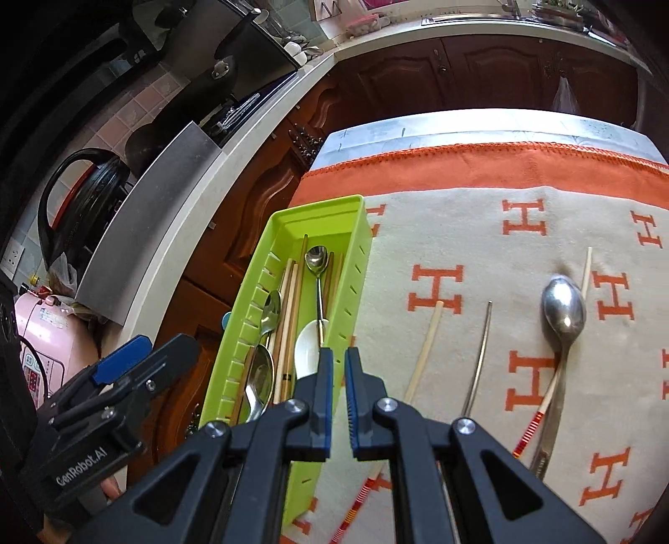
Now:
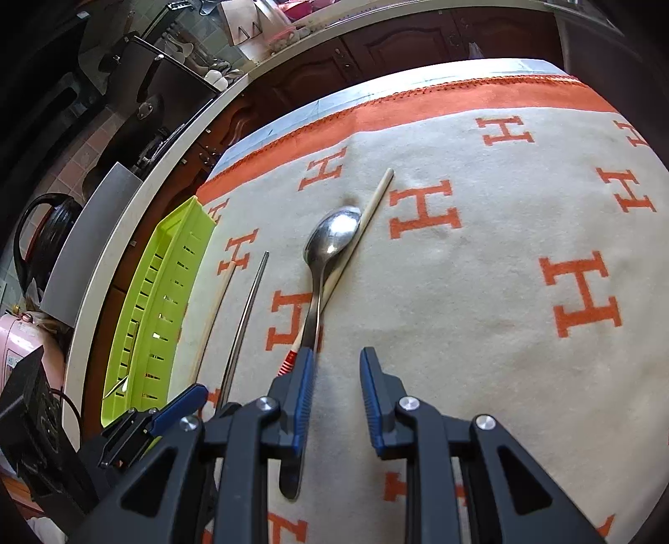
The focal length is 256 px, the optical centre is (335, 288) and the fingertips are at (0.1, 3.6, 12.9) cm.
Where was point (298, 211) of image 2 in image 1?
[514, 262]
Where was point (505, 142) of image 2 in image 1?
[649, 245]
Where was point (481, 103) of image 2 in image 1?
[629, 191]
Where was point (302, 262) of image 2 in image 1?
[536, 325]
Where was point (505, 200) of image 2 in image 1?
[653, 303]
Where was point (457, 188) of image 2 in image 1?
[630, 283]
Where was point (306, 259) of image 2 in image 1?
[549, 326]
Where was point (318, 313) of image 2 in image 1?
[563, 380]
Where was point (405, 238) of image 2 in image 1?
[608, 322]
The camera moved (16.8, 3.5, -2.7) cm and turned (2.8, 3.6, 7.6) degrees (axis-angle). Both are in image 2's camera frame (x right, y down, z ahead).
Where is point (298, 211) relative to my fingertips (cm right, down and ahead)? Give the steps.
Same point in image 1: (514, 262)
Lens distortion: too large to triangulate
Depth ~ 21.5 cm
Right of the camera ~ -3.2 cm
Down from the camera ~ -6.8 cm
Offset = (right, down, depth) - fingertips = (-3.2, -6.8, 21.5) - (0.1, 3.6, 12.9) = (-3.3, -10.4, 8.6) cm
Would closing now pinch that exact spot? no
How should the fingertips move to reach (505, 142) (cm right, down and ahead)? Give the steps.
Same point in image 1: (649, 245)
Lens distortion: too large to triangulate
Depth ~ 14.3 cm
Right of the camera ~ 13.3 cm
Down from the camera ~ -11.4 cm
Offset = (right, down, depth) - fingertips = (13.3, -11.4, 14.3) - (0.1, 3.6, 12.9) = (13.2, -15.0, 1.4) cm
Would closing now pinch that exact spot? no
